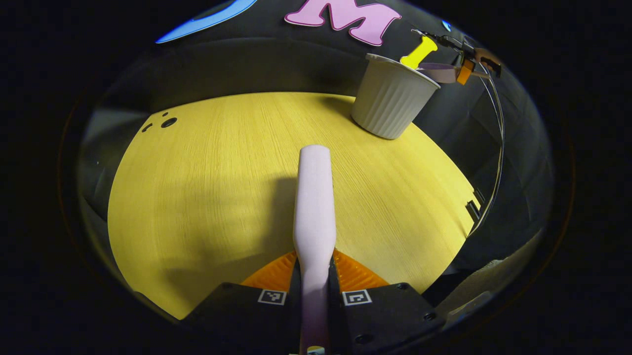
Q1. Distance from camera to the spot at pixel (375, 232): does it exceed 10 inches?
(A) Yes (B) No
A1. B

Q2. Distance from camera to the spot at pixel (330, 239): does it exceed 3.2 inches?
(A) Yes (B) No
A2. A

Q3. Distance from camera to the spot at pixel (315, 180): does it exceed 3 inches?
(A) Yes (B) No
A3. A

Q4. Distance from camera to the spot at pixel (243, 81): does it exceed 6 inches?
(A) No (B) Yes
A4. B

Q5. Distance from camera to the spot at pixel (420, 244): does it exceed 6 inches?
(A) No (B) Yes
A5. B

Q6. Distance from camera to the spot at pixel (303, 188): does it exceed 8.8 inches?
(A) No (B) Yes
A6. A

